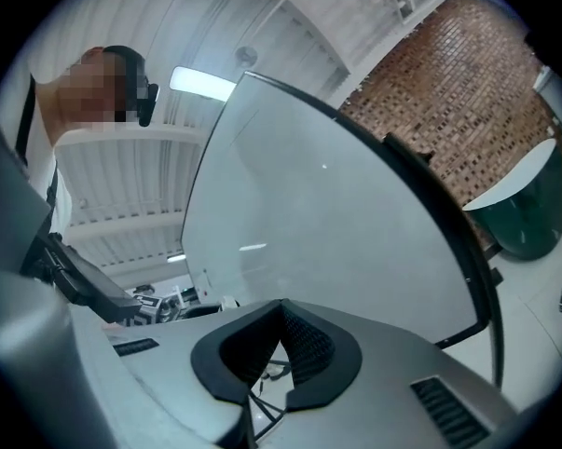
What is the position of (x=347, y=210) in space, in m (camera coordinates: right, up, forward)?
(0.108, 0.024, 0.217)

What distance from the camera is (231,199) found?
1.496ft

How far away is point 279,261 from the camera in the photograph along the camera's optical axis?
329 millimetres

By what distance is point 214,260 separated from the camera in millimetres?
588

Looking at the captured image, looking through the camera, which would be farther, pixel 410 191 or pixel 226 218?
pixel 226 218

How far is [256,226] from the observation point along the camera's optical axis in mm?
376

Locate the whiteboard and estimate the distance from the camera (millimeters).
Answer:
(311,205), 261 millimeters

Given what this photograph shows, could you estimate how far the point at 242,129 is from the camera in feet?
1.288

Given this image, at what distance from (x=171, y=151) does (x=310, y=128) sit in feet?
6.720

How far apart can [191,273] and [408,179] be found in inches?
49.46

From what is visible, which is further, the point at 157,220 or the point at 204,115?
the point at 157,220

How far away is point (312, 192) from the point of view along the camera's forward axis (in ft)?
0.844

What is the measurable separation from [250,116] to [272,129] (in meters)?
0.132

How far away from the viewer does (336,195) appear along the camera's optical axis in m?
0.226

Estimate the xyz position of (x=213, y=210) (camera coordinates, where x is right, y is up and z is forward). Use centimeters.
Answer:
(-28.2, 5.8, 55.8)

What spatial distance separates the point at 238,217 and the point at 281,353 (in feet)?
1.443

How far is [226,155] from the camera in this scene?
47.0cm
